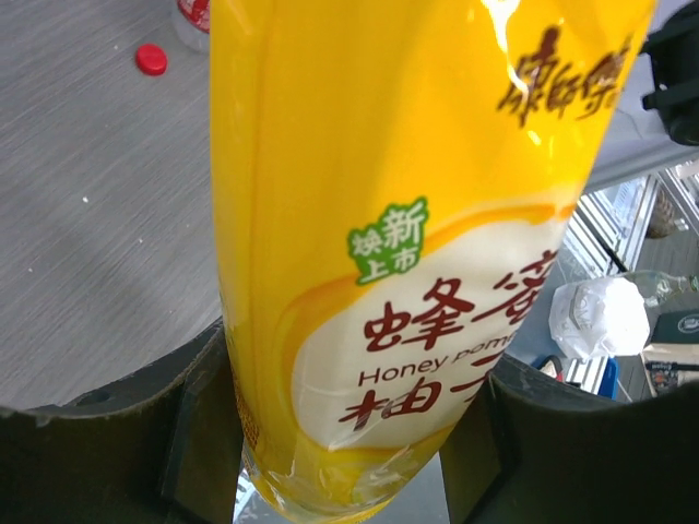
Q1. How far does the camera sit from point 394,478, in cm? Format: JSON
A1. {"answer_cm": 10.5}

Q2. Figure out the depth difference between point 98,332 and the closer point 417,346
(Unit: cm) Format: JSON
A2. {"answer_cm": 32.4}

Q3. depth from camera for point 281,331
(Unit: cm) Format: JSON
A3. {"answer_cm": 7.3}

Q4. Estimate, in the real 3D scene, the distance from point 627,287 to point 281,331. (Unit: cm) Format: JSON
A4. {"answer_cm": 75.7}

